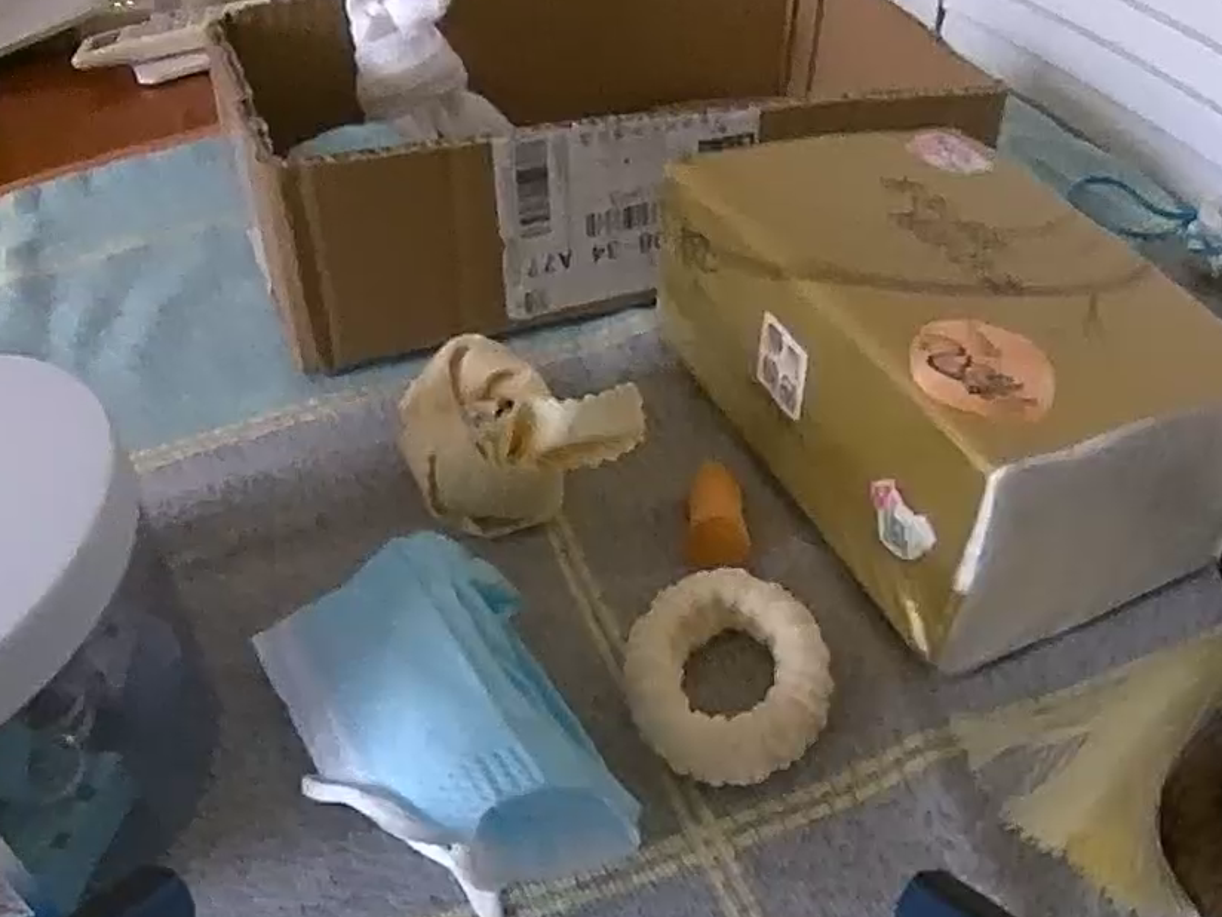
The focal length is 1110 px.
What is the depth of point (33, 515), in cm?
16.5
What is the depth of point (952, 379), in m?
0.195
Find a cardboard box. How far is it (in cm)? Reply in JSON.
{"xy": [651, 60], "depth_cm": 38.4}
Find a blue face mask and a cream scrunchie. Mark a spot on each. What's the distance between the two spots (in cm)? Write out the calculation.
Blue face mask: pixel (429, 723), depth ≈ 17.5 cm
Cream scrunchie: pixel (725, 750), depth ≈ 20.3 cm
Gap in the image plane ≈ 5.3 cm
Depth gap = 20.3 − 17.5 = 2.8 cm
Distance = √(gap in the image plane² + depth gap²) = √(5.3² + 2.8²) = 6.0 cm
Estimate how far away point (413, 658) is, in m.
0.186
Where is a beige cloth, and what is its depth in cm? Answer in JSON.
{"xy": [487, 441], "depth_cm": 23.5}
